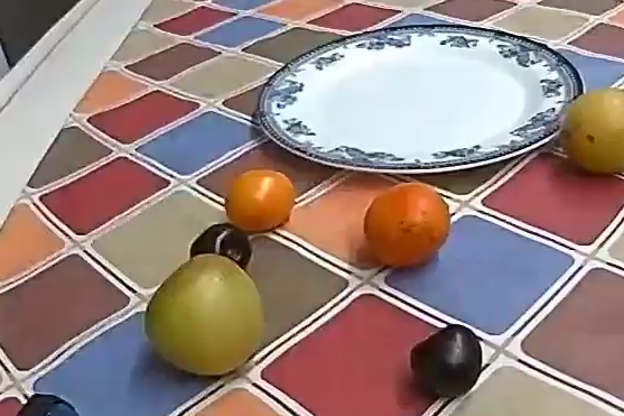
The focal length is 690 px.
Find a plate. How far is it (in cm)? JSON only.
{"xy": [415, 99], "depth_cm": 46.6}
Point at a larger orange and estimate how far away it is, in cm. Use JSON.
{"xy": [408, 220], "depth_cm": 30.9}
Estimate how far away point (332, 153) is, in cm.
40.1
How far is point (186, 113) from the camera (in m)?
0.490
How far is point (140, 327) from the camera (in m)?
0.308
